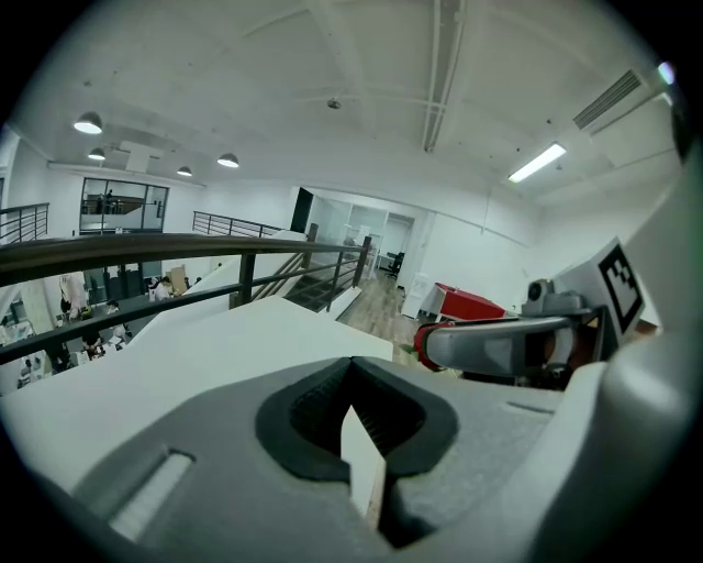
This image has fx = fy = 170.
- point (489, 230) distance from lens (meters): 2.8
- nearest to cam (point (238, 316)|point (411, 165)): point (238, 316)
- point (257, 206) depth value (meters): 4.4
